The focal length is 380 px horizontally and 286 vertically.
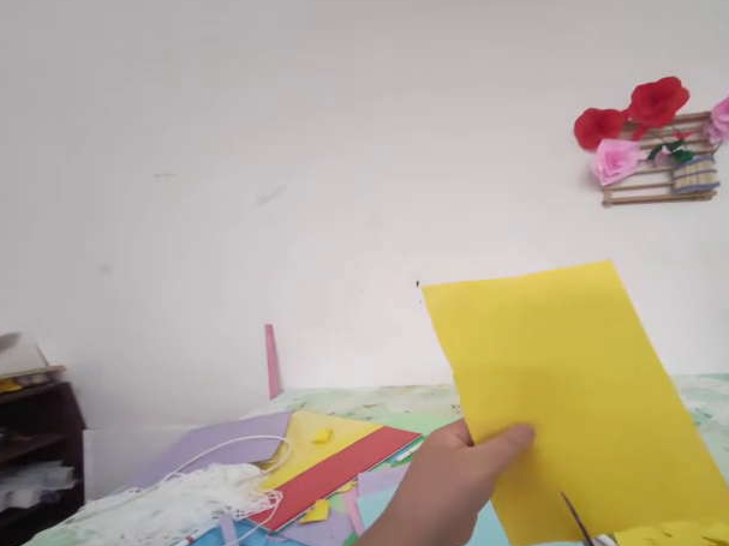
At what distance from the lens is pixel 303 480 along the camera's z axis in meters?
0.51

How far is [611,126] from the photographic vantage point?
2.565ft

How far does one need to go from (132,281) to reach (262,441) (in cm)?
86.1

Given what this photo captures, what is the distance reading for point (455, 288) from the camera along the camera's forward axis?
247 mm

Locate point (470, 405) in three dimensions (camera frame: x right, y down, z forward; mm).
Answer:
(66, 112, 217)

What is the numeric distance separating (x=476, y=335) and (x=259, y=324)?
0.98 metres

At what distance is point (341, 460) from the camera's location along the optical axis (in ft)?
1.80

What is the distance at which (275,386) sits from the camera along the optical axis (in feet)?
3.58

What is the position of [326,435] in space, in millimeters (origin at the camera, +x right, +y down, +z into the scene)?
(-74, 403, 665)

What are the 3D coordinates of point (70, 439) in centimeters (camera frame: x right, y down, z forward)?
(-106.0, 81.6, 146.2)

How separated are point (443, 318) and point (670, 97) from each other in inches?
33.47

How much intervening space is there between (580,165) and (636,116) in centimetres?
19.4

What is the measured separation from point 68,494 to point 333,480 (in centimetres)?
150.1

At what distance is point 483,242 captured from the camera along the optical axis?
1029 mm

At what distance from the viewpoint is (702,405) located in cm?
56.7

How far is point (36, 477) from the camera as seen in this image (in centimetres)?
144.0

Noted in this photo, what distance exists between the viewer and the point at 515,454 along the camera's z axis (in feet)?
0.63
